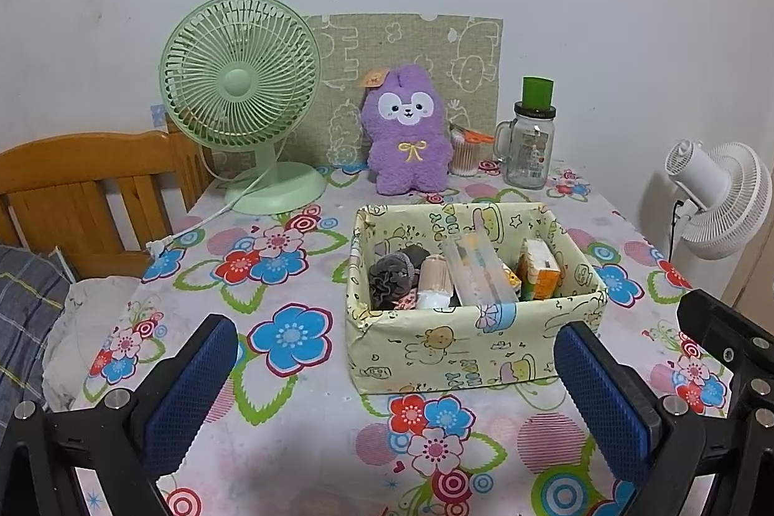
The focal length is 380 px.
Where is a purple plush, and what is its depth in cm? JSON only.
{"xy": [405, 132], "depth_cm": 59.3}
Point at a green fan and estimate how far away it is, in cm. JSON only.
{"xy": [240, 85], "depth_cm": 42.4}
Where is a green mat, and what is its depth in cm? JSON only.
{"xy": [420, 42], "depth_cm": 63.8}
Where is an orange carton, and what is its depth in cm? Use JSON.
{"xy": [539, 272], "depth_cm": 31.1}
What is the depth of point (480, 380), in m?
0.281
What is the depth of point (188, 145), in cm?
63.2
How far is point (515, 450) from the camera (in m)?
0.239
